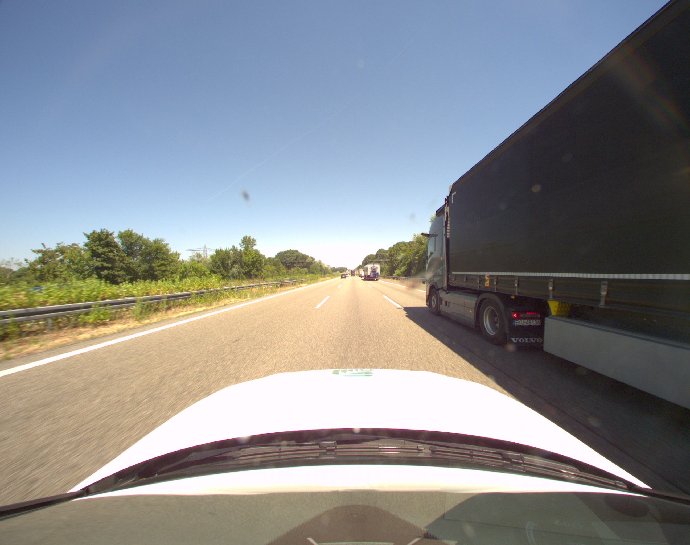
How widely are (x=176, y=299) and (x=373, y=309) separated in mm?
8947

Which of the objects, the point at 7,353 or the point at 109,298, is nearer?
the point at 7,353

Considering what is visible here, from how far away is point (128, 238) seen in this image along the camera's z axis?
116 feet

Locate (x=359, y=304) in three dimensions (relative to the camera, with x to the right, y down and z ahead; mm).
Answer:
(465, 1651, 12932)

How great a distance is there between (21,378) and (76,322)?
20.6 ft

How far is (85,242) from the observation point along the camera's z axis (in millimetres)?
33509

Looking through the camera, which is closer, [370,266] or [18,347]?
[18,347]

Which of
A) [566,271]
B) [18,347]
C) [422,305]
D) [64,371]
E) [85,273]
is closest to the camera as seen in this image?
[566,271]

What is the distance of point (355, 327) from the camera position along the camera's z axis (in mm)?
7440

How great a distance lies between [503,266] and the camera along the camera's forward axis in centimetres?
501

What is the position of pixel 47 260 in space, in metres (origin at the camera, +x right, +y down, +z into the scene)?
(-35.52, -1.22, 30.35)

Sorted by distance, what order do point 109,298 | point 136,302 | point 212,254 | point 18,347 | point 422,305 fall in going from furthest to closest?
point 212,254, point 422,305, point 136,302, point 109,298, point 18,347

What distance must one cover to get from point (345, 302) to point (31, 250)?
38.9m

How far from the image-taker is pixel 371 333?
6.56 meters

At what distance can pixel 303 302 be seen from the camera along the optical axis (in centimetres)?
1409

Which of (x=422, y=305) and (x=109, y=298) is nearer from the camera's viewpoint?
(x=109, y=298)

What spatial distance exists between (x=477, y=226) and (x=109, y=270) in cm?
4267

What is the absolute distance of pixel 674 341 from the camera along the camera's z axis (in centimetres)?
267

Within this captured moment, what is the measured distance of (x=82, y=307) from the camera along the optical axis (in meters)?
7.81

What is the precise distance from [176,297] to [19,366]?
762 cm

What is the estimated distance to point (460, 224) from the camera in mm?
7223

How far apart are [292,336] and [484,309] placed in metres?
4.50

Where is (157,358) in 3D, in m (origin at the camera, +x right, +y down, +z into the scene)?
(-3.58, 1.61, 4.81)
